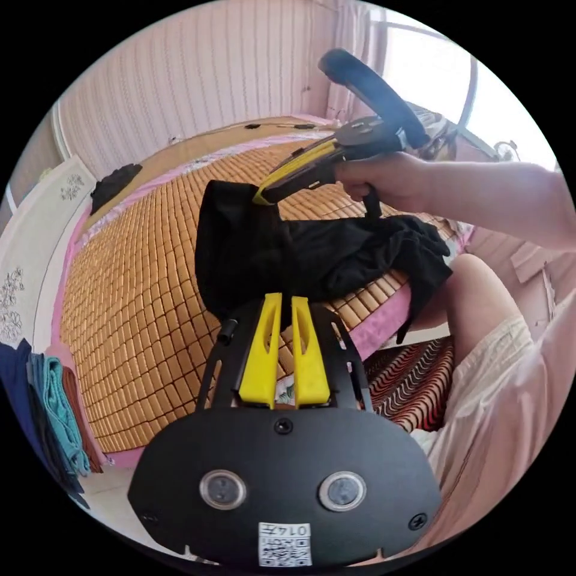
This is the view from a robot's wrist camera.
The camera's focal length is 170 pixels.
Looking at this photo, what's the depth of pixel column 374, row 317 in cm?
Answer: 27.5 cm.
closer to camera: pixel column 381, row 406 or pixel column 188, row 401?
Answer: Pixel column 188, row 401.
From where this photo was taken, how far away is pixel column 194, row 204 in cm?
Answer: 41.4 cm.
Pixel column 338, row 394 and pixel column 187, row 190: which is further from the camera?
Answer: Pixel column 187, row 190.
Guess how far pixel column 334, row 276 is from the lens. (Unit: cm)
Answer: 27.6 cm.
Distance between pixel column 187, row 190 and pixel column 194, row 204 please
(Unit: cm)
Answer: 13.6 cm.
